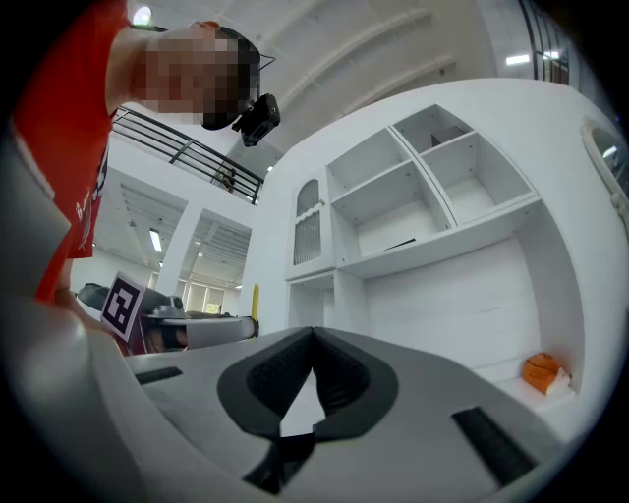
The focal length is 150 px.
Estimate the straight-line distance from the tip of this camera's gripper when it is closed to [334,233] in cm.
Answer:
50.4

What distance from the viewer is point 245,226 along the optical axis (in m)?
2.041

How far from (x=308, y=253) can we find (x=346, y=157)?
1.905 feet

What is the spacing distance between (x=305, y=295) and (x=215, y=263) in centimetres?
386.1

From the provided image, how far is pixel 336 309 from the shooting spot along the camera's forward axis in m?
0.468

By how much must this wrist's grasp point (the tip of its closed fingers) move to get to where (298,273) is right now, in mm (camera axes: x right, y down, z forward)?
(-68, 51, 529)

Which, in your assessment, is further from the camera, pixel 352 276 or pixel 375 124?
pixel 375 124

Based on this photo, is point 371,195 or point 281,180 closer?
point 371,195

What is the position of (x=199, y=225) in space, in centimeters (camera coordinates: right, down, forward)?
(-193.4, -40.2, 208.0)

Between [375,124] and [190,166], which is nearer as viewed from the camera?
[375,124]

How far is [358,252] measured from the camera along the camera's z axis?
0.703 m

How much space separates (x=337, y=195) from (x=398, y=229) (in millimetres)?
350

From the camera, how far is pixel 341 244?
60.2cm

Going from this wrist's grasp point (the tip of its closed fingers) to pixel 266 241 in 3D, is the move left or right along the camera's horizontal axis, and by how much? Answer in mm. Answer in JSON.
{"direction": "left", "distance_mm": 522}

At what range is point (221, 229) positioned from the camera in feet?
7.189

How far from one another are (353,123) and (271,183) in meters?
1.543

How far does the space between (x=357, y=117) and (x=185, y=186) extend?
7.357 feet

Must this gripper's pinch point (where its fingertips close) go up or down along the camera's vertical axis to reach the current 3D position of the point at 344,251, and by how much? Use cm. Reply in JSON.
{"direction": "up", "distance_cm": 4.7}

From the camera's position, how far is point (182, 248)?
1.330 metres

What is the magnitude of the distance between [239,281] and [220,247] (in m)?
2.736

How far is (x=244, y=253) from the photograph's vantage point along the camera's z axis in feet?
10.037

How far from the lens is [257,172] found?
11.325ft

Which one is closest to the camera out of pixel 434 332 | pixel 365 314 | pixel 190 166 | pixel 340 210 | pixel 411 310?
pixel 434 332

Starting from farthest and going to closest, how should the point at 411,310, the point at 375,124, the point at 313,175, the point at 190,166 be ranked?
the point at 190,166 → the point at 375,124 → the point at 313,175 → the point at 411,310

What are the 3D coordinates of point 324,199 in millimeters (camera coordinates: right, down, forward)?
(43, -233, 673)

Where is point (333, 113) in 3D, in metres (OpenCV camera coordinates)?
(0.479, -3.609, 3.097)

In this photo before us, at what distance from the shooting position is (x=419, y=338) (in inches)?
17.21
